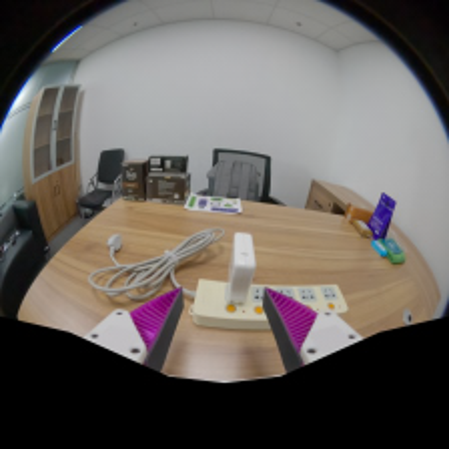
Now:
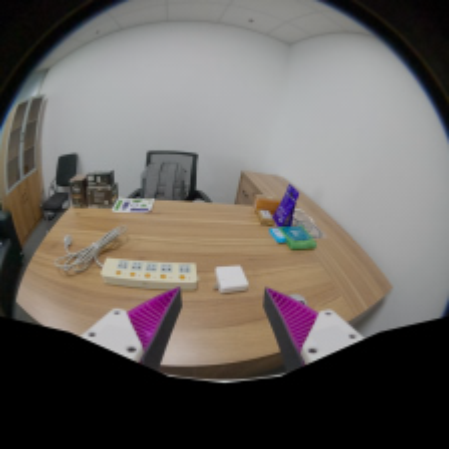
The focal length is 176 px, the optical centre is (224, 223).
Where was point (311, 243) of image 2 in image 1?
[403, 256]
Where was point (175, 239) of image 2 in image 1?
[288, 251]
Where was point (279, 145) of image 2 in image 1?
[344, 154]
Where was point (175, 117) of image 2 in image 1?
[238, 117]
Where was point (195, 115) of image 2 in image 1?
[260, 116]
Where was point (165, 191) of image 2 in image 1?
[238, 194]
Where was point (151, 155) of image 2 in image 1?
[218, 153]
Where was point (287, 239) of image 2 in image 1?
[389, 252]
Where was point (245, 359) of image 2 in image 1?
out of view
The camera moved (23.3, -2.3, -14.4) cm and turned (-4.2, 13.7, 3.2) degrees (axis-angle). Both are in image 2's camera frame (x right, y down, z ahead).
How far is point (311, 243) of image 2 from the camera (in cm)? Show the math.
Same point in image 1: (403, 256)
Lens distortion: too large to triangulate
Depth ≈ 68.3 cm
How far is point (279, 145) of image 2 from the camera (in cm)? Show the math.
Same point in image 1: (344, 154)
Lens distortion: too large to triangulate
Depth ≈ 170.9 cm
